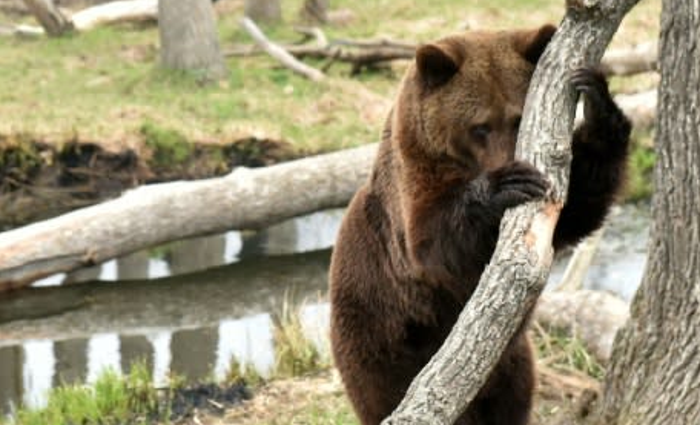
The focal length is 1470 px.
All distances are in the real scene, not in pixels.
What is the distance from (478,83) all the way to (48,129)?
9.18 m

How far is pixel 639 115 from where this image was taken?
1329cm

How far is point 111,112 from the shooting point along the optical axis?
47.7 feet

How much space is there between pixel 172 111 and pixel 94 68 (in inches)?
110

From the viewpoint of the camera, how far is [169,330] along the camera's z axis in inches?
421

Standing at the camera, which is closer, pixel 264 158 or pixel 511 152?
pixel 511 152

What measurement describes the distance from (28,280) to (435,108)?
6373mm

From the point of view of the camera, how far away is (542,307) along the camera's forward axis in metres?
8.55

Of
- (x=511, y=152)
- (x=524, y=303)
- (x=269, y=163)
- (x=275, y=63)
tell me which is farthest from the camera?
(x=275, y=63)

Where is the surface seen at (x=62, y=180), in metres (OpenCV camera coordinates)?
(-2.66, -0.30, 13.58)

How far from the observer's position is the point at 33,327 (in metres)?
10.7

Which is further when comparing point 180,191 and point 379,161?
point 180,191

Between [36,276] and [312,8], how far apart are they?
9.63 m

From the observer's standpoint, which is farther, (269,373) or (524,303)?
(269,373)

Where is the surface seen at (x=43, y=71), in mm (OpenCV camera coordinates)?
(-3551, -1637, 16990)

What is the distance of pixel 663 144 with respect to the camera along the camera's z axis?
19.0ft

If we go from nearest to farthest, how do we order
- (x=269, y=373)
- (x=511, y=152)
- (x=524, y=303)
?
(x=524, y=303) < (x=511, y=152) < (x=269, y=373)

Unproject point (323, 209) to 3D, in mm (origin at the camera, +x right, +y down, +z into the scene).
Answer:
(-223, -26, 12195)

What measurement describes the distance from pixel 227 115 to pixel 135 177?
1470mm

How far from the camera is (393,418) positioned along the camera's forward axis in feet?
13.4

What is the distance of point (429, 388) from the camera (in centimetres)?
406

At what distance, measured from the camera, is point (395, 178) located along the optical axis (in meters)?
5.54

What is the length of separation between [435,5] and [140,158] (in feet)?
26.2
